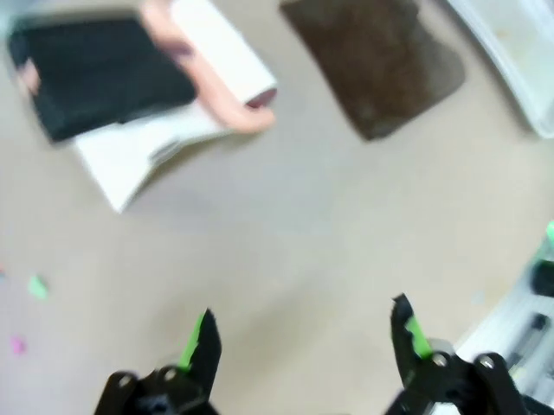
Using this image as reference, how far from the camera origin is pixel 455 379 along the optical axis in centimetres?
7.5

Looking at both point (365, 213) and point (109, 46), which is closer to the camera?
point (109, 46)

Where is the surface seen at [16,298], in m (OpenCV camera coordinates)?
(-0.243, 0.081, 0.212)

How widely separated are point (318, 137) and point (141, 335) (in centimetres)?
23.0

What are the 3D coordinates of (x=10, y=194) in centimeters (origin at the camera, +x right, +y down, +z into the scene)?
(-24.6, -1.6, 21.5)

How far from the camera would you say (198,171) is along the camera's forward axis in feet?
0.82

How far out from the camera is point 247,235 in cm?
25.4

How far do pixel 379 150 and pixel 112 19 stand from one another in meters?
0.24

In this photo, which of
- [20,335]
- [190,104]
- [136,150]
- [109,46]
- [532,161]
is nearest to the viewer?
[109,46]

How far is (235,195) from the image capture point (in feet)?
0.83

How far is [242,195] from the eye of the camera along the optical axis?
25.5cm

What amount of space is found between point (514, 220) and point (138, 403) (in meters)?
0.41

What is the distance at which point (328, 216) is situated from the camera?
0.27 m

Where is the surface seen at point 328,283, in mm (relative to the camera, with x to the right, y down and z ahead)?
(45, 62, 266)

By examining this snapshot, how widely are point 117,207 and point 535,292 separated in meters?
0.76

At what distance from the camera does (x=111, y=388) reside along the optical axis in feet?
0.24

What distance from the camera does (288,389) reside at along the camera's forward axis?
25.8cm

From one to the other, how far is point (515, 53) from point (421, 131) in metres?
0.26

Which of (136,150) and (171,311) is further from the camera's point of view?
(171,311)

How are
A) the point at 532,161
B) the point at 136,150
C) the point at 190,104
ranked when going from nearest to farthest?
1. the point at 190,104
2. the point at 136,150
3. the point at 532,161

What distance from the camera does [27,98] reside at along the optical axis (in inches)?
8.67

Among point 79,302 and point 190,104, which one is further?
point 79,302

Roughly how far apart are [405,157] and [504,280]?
0.683 feet
